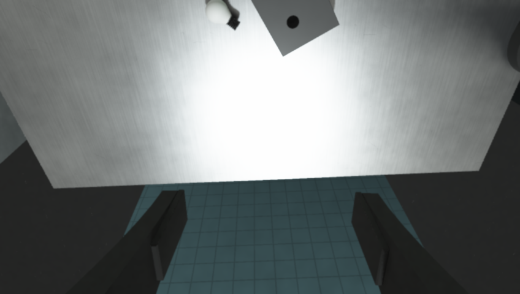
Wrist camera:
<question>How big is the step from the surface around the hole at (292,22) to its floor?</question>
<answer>2cm</answer>
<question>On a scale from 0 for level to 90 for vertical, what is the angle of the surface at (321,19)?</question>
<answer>0°</answer>
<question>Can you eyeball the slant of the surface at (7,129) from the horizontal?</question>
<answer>90°</answer>
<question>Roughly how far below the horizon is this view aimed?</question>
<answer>56°</answer>
